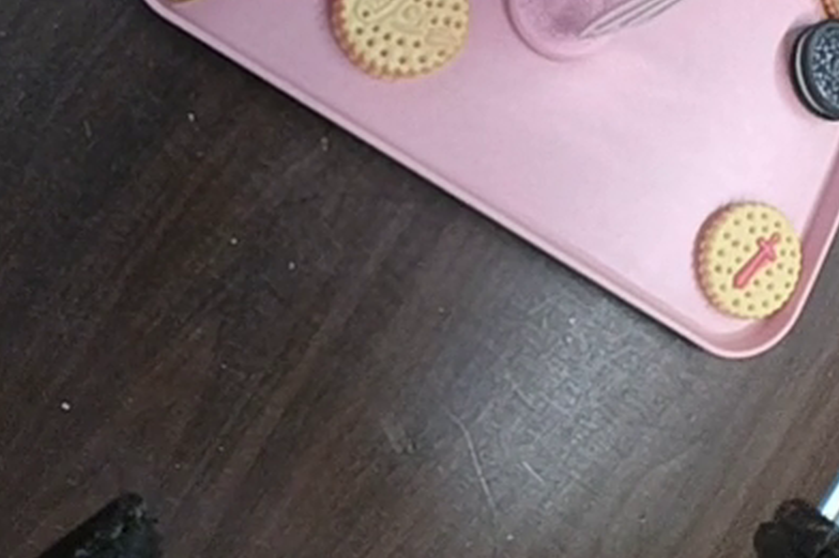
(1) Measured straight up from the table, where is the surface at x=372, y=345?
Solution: 0.0 cm
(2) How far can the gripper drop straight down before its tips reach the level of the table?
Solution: 16.6 cm
